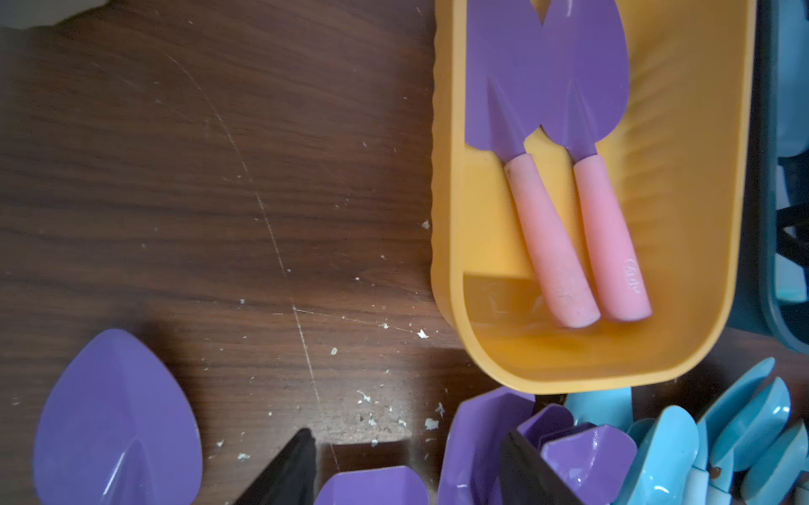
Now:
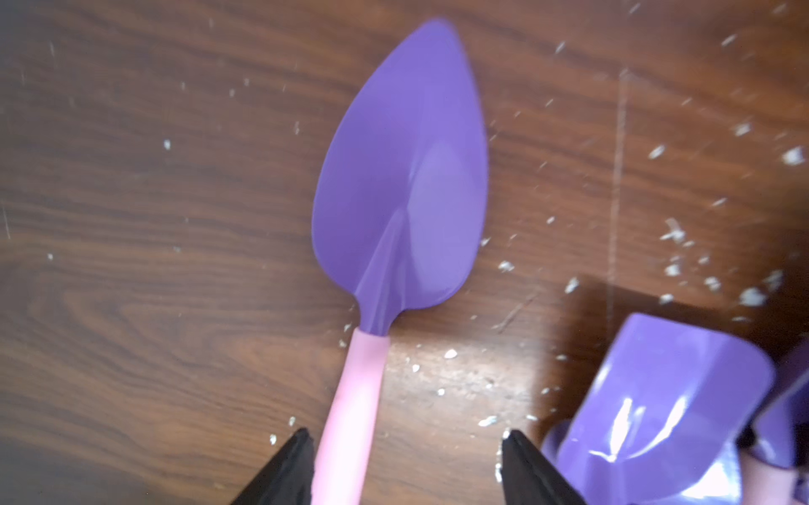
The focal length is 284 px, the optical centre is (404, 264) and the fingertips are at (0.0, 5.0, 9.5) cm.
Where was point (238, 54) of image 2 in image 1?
out of view
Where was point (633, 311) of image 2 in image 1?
[342, 467]
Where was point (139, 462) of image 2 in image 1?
out of view
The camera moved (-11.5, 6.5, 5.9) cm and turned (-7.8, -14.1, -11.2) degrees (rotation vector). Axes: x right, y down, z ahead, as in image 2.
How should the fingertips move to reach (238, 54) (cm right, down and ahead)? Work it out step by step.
Match in image 1: out of view, so can't triangulate
Estimated depth ≈ 12.0 cm
Right of the camera ≈ -7.0 cm
Down from the camera ≈ -8.3 cm
Offset = (right, down, depth) − fingertips = (-7.0, -8.3, 12.0) − (0.0, 5.0, 9.5) = (-7.0, -13.3, 2.5) cm
If I closed now, would that point be between the fingertips? no
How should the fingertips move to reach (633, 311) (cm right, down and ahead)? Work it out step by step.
Match in image 1: (342, 467)
Lens distortion: small
Corrected for the turn = (342, 467) rotated by (7.8, 14.1, 11.2) degrees = (384, 400)
Shift in x = 384 − 633 = -249 px
Pixels from centre = 384 − 404 = -20 px
Depth = (focal length × move right − pixels from centre × move ahead) ÷ shift = (284 × (-11.5) − (-20) × 5.9) ÷ (-249) = (-3266 − (-118)) ÷ (-249) = -3148 ÷ (-249) = 12.6 cm
Right of the camera ≈ 10.2 cm
Down from the camera ≈ 1.9 cm
Offset = (right, down, depth) − fingertips = (10.2, 1.9, 12.6) − (0.0, 5.0, 9.5) = (10.2, -3.1, 3.1) cm
If I closed now, would that point be between the fingertips? no
